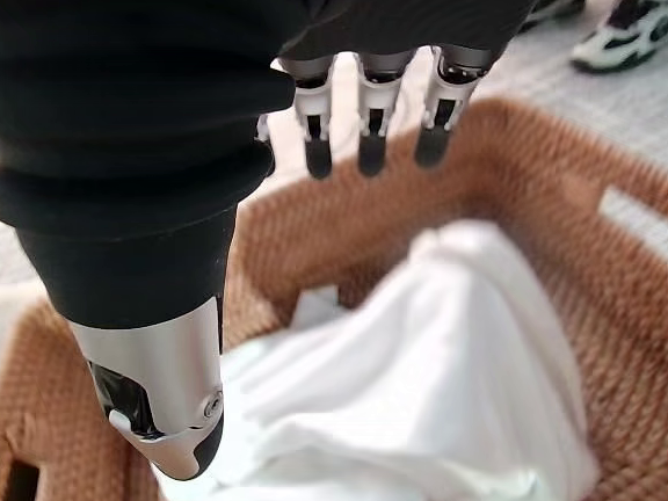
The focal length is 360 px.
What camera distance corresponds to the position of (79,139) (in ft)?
0.152

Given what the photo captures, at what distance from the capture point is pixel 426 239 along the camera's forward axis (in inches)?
9.20

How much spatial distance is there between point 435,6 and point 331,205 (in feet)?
0.614

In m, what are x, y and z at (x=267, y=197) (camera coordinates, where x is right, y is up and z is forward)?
(-0.044, 0.035, 0.242)

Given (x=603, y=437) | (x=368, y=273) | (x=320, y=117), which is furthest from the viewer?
(x=368, y=273)

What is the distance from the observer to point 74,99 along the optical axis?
43mm

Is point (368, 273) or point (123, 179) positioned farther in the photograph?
point (368, 273)

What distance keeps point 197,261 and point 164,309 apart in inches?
0.44

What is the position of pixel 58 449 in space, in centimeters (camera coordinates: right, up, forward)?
(-13.1, -9.4, 16.4)

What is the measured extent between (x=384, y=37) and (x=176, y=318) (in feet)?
0.261

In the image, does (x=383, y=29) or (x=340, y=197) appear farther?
(x=340, y=197)

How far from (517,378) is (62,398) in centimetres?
23.0

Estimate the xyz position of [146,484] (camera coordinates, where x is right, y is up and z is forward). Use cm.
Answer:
(-11.1, -13.9, 20.8)

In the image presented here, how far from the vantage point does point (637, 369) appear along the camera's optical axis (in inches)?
8.14

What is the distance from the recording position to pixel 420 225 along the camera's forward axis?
30.1 cm

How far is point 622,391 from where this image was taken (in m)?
0.202

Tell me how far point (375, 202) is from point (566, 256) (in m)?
0.131

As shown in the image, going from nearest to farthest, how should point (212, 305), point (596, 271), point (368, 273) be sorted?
point (212, 305)
point (596, 271)
point (368, 273)

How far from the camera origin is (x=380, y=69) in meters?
0.135

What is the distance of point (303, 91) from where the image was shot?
0.140 meters

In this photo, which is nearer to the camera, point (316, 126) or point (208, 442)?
point (208, 442)

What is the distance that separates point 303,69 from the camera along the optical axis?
12.9 cm

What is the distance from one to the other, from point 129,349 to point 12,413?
143mm
